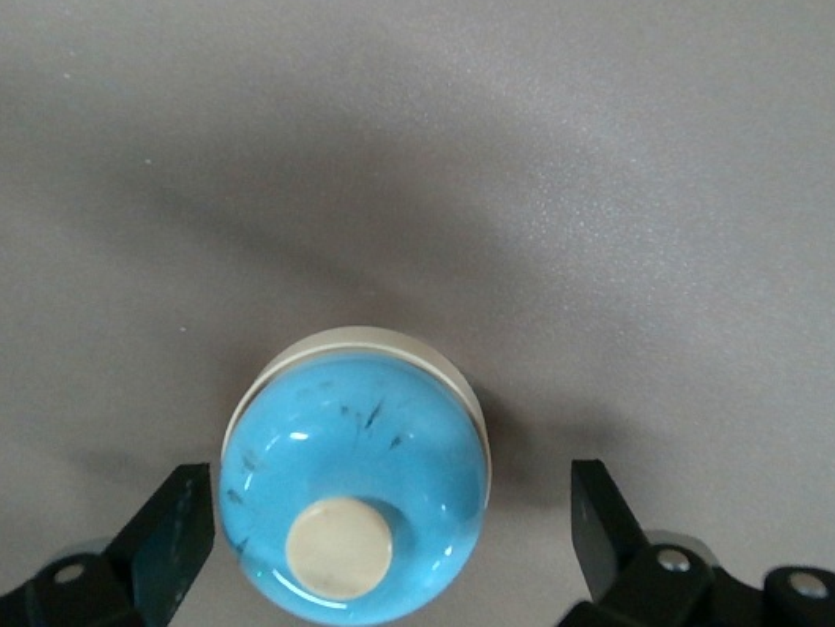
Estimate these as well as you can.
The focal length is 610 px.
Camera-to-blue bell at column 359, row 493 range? 11.5 cm.
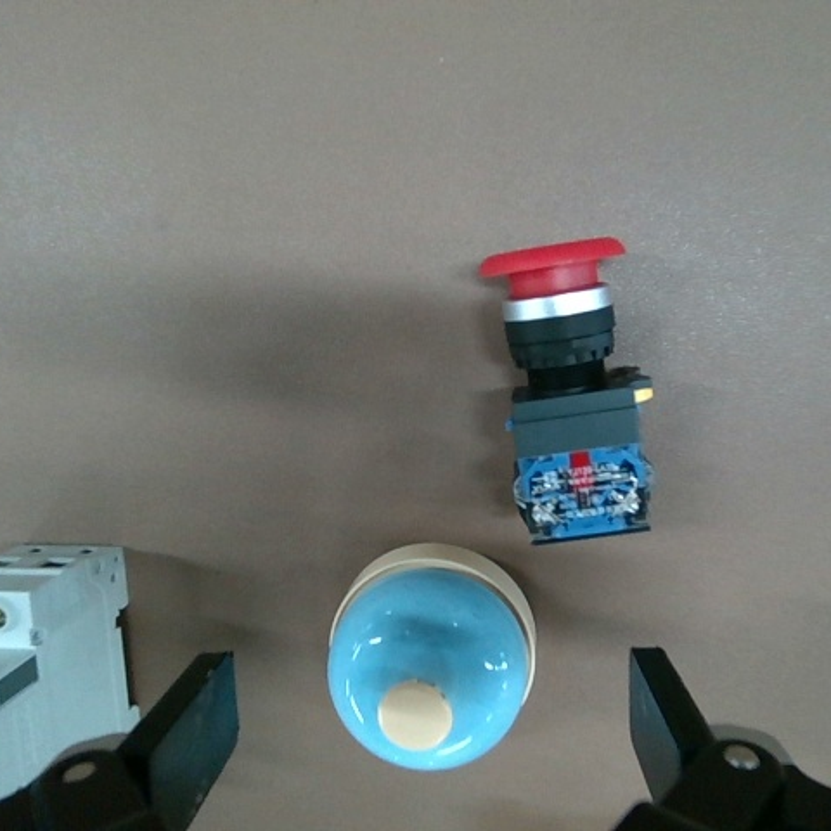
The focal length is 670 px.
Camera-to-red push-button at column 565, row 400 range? 17.2 cm.
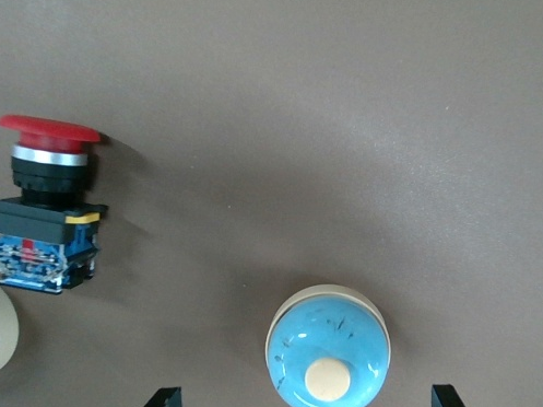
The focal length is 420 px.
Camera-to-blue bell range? 18.6 cm.
